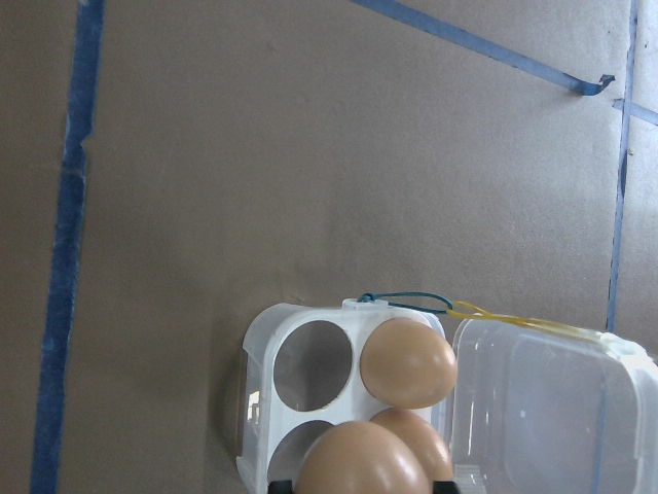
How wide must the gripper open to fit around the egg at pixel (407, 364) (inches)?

1.8

